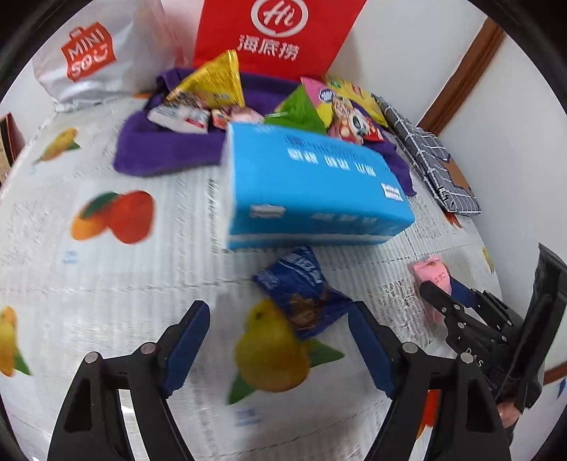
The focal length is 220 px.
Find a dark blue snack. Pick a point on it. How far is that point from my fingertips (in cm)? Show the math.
Where the fingertips would meet: at (279, 303), depth: about 13.1 cm
Dark blue snack: at (301, 291), depth: about 14.1 cm
Ahead = object depth - fingertip depth = 14.1 - 13.1 = 1.0 cm
Right of the fingertips: about 1.5 cm
Down from the fingertips: about -0.5 cm
Total distance = sqrt(ahead^2 + right^2 + down^2) = sqrt(1.0^2 + 1.5^2 + (-0.5)^2) = 1.9 cm
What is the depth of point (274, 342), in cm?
13.3
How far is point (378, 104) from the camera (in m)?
0.384
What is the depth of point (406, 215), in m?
0.158
